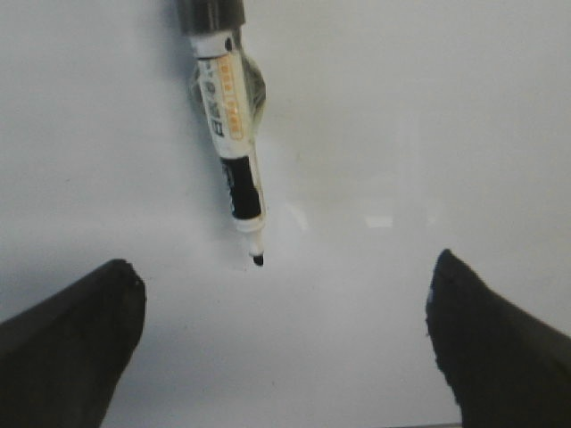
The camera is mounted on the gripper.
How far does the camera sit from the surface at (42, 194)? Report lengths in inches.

8.0 inches

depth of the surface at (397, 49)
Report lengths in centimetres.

18.3 centimetres

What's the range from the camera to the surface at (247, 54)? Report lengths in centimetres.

17.9 centimetres

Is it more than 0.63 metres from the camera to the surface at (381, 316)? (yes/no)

no

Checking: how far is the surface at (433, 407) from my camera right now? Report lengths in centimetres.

31.8 centimetres

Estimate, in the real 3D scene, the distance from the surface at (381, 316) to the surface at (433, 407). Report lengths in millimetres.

108 millimetres

